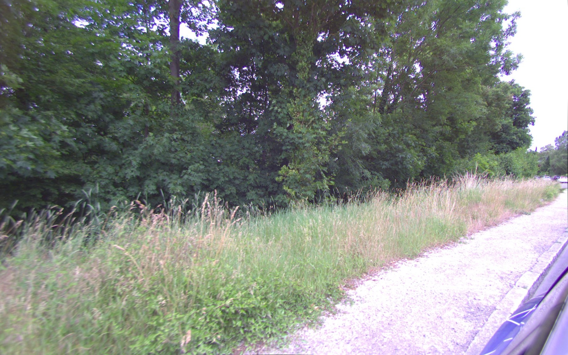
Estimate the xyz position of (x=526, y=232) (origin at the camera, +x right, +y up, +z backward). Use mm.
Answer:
(5709, -1301, -6806)

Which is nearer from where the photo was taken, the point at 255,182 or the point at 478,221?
the point at 478,221

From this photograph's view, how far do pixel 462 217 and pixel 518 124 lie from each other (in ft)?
101

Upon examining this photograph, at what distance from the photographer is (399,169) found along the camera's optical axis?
13.8 metres

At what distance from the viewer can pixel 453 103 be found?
13702 millimetres

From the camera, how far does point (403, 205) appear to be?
658 centimetres

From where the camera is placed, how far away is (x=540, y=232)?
6.79 meters

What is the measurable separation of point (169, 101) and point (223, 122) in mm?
4691

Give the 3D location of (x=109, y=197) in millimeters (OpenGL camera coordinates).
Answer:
(-4029, -534, -6953)

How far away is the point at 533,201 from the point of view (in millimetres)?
11352

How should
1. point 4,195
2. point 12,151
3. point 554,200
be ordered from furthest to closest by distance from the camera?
1. point 554,200
2. point 4,195
3. point 12,151

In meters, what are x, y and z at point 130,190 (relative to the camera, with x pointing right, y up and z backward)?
(-3.71, -0.40, -7.27)

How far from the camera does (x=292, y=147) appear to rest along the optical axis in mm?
8068

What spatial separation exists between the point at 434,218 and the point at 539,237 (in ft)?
8.08

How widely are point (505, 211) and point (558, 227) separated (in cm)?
162

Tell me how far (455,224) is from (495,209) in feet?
11.6

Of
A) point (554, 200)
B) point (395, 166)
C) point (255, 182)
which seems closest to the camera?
point (255, 182)

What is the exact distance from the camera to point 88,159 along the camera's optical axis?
25.8ft

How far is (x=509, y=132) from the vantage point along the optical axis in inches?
1103

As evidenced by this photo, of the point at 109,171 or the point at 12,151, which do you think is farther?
the point at 109,171

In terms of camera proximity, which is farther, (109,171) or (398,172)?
(398,172)

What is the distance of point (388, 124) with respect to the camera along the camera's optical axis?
1389 centimetres

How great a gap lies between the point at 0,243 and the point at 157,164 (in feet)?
13.5
